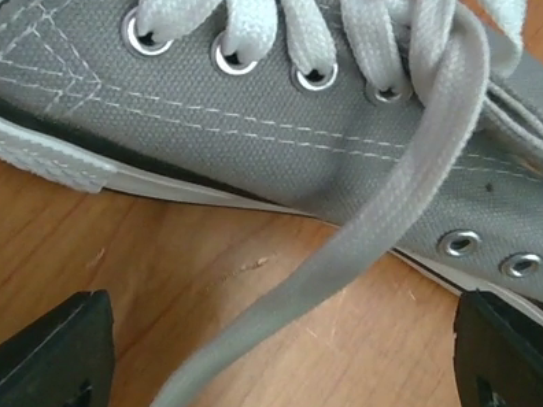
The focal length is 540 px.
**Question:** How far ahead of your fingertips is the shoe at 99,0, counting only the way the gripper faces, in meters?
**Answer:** 0.019 m

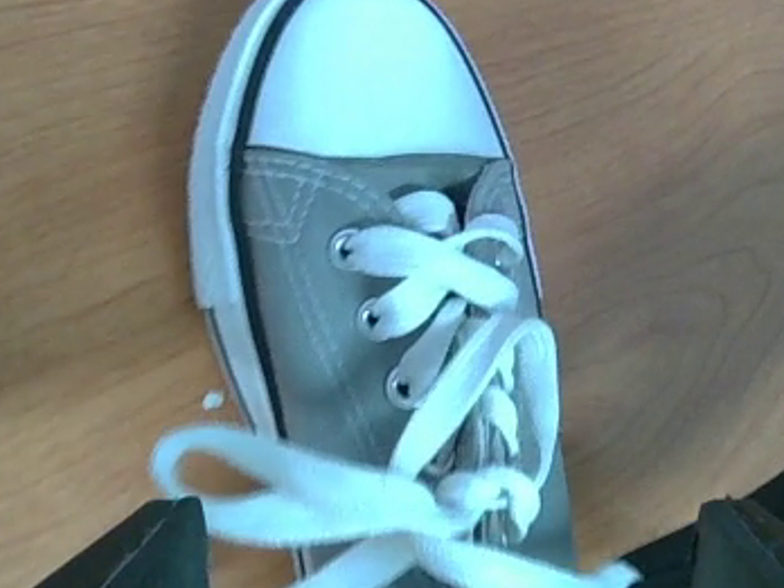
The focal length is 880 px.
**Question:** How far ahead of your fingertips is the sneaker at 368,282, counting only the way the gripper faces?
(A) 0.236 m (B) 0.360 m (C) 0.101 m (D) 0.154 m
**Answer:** C

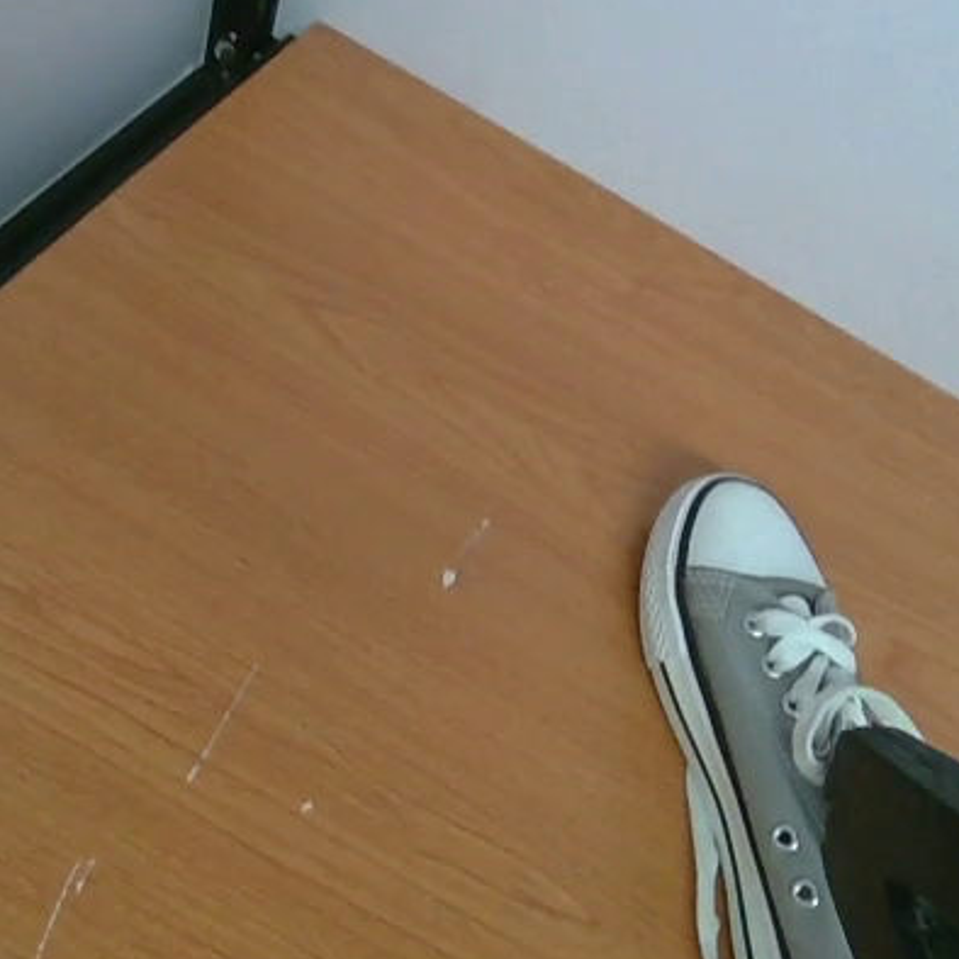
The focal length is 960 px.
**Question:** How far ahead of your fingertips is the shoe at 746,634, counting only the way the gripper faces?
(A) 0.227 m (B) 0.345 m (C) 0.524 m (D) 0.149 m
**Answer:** A

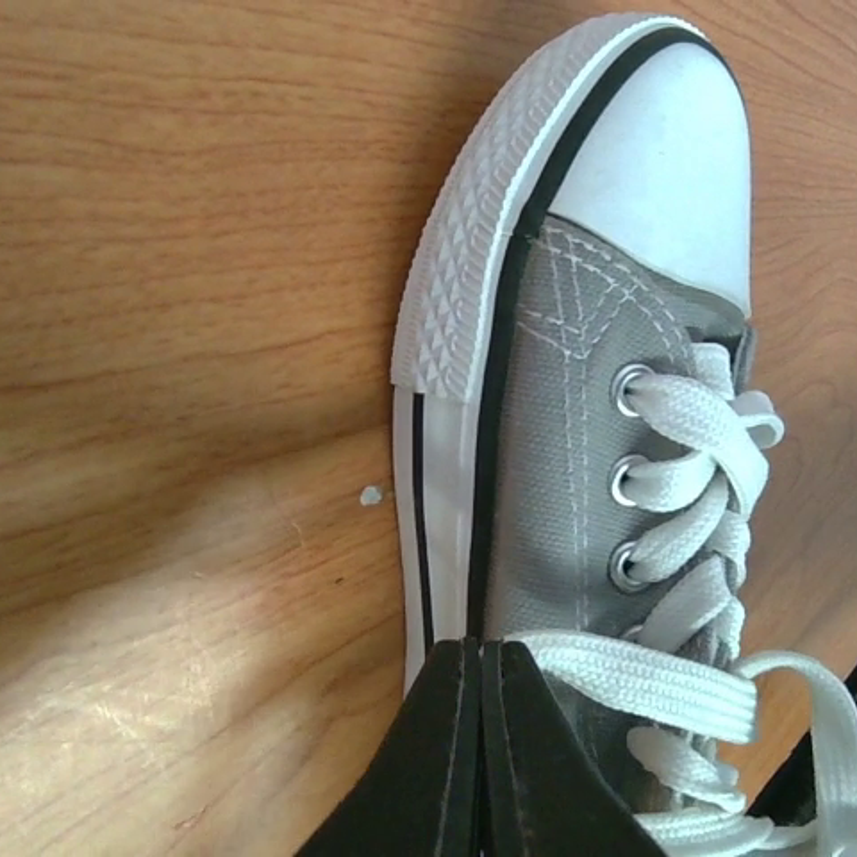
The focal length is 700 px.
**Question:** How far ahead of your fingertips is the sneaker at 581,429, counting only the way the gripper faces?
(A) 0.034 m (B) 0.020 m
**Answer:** A

